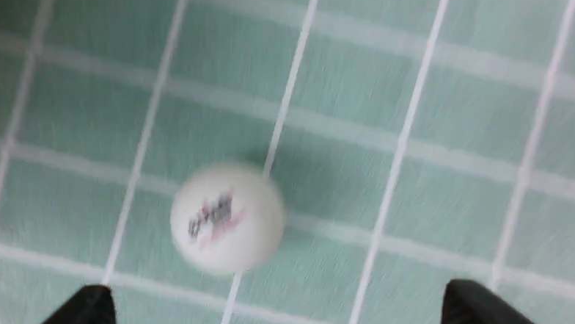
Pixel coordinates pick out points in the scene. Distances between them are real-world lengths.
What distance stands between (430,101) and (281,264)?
8.6 cm

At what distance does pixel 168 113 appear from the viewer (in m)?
0.255

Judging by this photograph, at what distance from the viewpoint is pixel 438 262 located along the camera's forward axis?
26.5 centimetres

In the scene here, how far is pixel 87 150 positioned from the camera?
253 mm

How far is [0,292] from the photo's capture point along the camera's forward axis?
25.1cm

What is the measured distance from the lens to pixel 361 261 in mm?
263

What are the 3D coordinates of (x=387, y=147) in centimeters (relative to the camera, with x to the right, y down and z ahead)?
(3.9, -0.6, 26.3)

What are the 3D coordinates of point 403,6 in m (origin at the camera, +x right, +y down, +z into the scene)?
(0.045, -0.061, 0.263)

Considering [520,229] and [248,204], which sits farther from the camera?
[520,229]

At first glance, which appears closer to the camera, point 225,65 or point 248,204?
point 248,204

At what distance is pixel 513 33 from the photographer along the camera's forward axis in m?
0.267

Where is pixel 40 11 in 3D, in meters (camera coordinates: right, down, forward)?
(-0.094, -0.058, 0.251)

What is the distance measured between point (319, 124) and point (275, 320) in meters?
0.079

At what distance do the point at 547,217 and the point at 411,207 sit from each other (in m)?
0.054

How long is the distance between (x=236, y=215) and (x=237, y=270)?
20mm

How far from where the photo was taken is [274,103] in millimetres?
259

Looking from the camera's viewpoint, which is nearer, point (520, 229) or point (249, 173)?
point (249, 173)

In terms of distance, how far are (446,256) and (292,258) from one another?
0.061 meters

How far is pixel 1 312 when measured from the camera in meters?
0.252

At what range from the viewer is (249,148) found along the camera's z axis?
0.258 m

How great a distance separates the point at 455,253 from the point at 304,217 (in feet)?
0.201
